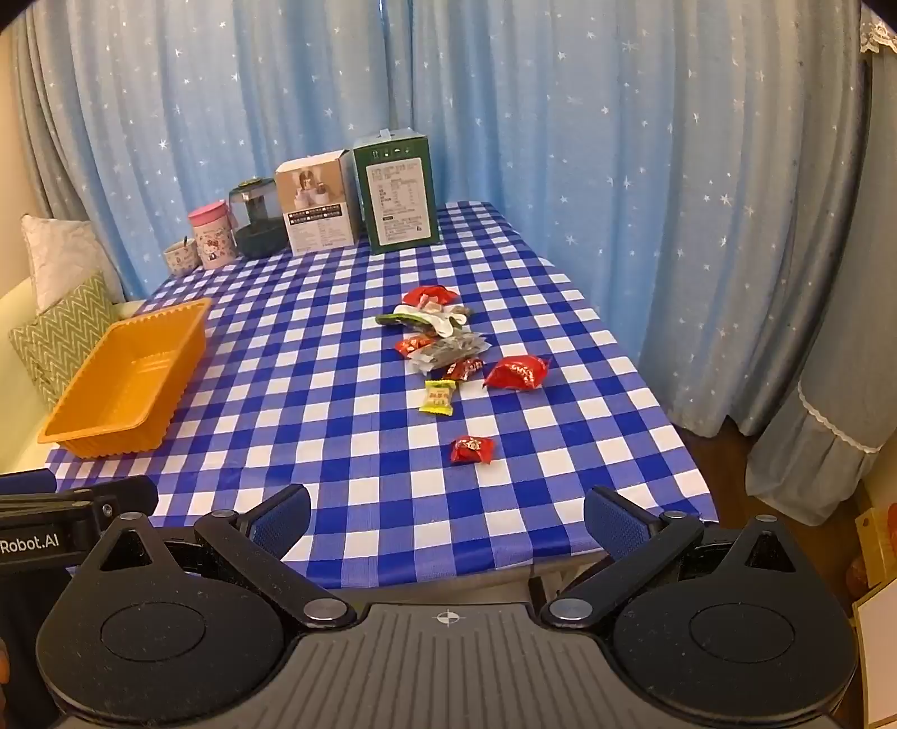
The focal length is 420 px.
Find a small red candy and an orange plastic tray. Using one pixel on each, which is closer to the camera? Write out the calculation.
Small red candy: at (525, 370), depth ≈ 40.3 cm
Orange plastic tray: at (116, 406), depth ≈ 46.9 cm
Comparison: 40.3 < 46.9
Answer: small red candy
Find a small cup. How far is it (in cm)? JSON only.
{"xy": [182, 259], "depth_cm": 79.1}
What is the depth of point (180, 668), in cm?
3.7
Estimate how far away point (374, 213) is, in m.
0.674
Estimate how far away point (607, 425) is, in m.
0.374
